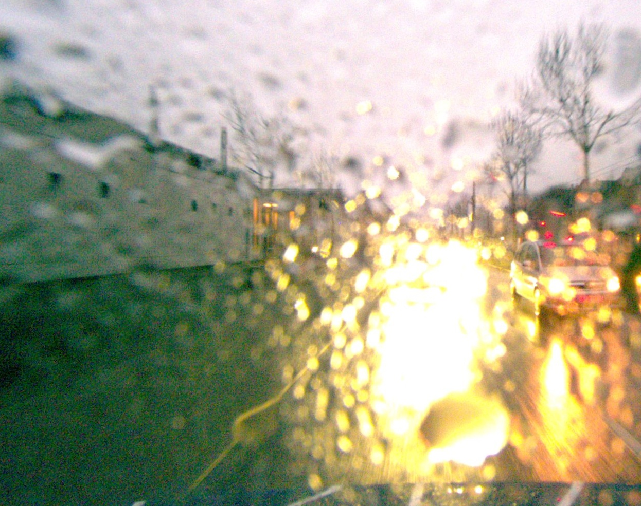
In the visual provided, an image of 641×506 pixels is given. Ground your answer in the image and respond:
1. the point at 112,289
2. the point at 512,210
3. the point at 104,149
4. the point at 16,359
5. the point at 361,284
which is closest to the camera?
the point at 16,359

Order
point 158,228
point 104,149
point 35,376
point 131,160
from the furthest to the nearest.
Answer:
point 158,228 > point 131,160 > point 104,149 > point 35,376

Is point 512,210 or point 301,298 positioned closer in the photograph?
point 301,298

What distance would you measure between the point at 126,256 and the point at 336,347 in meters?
15.9

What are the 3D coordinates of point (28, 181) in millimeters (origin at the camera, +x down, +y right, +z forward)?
(-2258, -8684, 16924)

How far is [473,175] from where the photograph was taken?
90.1 ft

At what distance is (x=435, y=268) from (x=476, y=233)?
120 feet

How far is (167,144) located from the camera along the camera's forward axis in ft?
84.4

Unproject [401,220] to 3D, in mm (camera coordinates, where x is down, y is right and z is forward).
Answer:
(-1032, 2654, 14460)

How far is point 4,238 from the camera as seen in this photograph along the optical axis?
53.1 ft

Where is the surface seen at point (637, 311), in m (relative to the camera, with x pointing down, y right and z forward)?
(1.25, 6.78, 8.79)

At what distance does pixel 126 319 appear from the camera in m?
10.8

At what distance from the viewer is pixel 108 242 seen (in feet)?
67.5

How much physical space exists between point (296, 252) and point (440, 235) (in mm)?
28756

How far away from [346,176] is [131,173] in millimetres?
12996

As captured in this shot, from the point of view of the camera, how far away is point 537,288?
364 inches

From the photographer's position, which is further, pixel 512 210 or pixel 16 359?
pixel 512 210

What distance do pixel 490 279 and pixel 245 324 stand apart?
1305 centimetres

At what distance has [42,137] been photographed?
17.5m

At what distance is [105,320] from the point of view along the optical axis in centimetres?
1076

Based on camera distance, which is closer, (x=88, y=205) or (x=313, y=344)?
(x=313, y=344)

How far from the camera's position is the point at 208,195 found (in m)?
28.7

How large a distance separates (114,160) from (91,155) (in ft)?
4.16
